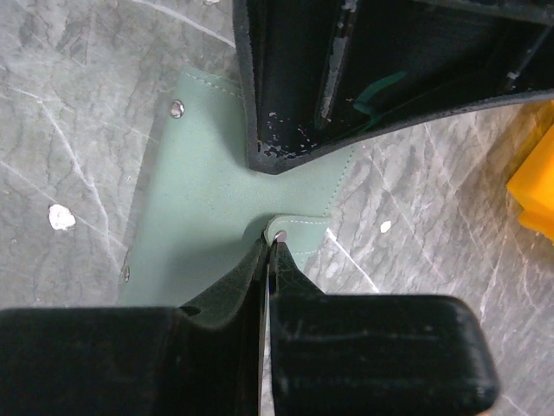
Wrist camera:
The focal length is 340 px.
Compared with the spot at (468, 58), the spot at (419, 164) is farther from the lens by 0.109 m.
Relative to the camera, the spot at (509, 394) sits at a depth of 0.336 m.
The scene depth at the spot at (111, 322) is 0.033 m.
The depth of the spot at (106, 268) is 0.146 m.
